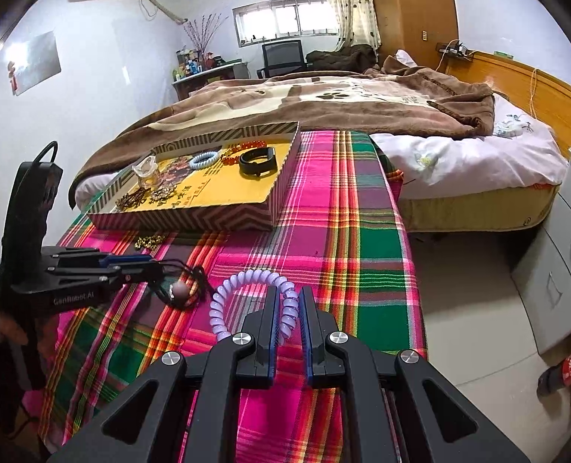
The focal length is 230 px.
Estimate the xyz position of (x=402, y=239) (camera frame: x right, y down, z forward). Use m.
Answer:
(0.106, 0.007, 0.190)

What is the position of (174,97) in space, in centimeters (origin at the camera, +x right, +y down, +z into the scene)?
(-118.2, -144.4, 195.1)

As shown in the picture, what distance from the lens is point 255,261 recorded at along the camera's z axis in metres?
0.199

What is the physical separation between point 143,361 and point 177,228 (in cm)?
15.2

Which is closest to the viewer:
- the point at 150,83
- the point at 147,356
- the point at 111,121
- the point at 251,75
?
the point at 147,356

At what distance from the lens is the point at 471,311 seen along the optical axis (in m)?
0.554

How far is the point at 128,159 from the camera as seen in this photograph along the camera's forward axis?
57.3 centimetres

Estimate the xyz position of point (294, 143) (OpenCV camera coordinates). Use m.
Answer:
(0.011, -0.119, 0.295)

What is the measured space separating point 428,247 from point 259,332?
0.899 m

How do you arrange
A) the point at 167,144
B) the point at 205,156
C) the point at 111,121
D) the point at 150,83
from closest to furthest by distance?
the point at 205,156
the point at 167,144
the point at 111,121
the point at 150,83

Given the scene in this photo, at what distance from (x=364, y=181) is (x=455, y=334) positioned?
640 millimetres

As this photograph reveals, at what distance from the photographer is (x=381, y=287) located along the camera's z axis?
0.524 feet

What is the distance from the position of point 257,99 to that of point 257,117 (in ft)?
0.970

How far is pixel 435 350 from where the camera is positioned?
511 millimetres

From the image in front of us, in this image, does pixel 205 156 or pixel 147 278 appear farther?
pixel 205 156

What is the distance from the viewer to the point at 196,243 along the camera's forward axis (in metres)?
0.227

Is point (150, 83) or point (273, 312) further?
point (150, 83)

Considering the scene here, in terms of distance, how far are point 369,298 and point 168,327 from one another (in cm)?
16.0

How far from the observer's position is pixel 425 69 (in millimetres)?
1006

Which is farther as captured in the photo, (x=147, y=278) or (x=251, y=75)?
(x=251, y=75)

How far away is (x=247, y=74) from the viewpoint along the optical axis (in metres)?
2.079

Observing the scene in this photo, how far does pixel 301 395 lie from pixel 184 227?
205 millimetres

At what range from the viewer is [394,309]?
14.4 centimetres
